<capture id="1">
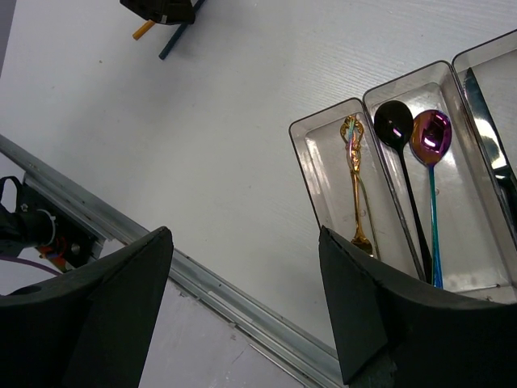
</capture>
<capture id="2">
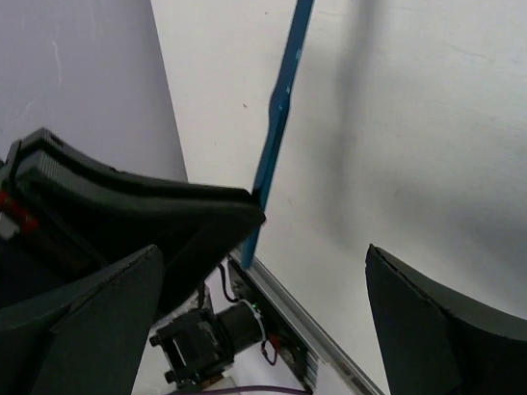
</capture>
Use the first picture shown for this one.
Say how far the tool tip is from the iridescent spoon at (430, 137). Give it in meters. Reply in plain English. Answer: About 0.261 m straight-line.
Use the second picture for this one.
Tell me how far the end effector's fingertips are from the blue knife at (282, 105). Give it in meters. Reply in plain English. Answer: I'd put it at 0.094 m.
